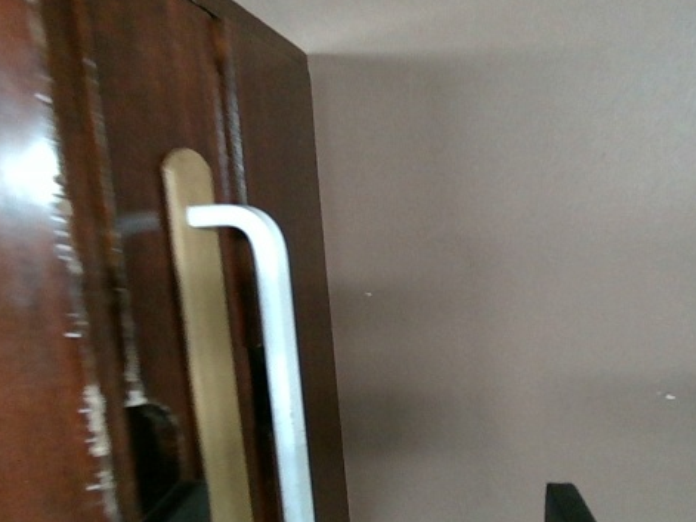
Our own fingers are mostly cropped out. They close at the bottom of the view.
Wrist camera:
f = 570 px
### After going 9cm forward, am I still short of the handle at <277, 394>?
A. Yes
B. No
B

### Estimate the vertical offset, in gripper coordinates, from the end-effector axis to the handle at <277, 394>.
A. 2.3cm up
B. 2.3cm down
A

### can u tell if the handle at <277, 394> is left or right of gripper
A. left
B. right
A

